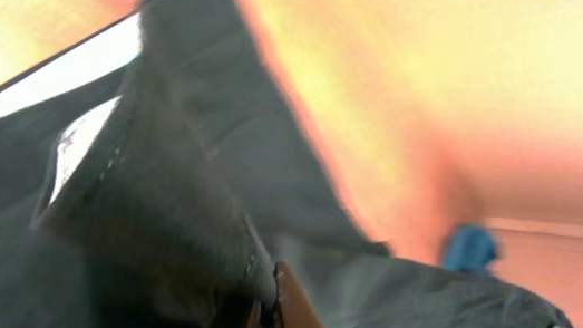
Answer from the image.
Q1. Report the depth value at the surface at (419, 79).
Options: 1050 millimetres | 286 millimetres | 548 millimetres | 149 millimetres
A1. 548 millimetres

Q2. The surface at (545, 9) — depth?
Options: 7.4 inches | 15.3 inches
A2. 15.3 inches

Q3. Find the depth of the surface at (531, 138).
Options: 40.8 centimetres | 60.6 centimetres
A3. 60.6 centimetres

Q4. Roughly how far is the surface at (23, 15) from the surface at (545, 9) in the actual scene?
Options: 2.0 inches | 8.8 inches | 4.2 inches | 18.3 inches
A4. 18.3 inches

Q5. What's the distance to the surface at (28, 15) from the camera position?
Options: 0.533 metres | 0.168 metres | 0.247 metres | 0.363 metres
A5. 0.168 metres

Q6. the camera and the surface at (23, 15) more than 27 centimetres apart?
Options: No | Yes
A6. No

